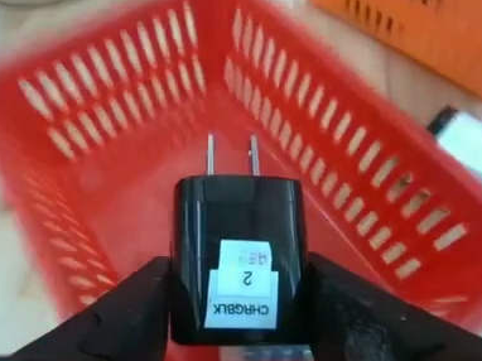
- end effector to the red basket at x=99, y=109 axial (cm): 9
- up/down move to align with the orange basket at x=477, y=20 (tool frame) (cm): 7 up
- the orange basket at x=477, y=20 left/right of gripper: right
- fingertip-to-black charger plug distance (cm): 2
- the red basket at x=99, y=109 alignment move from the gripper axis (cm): 6 left; 3 up
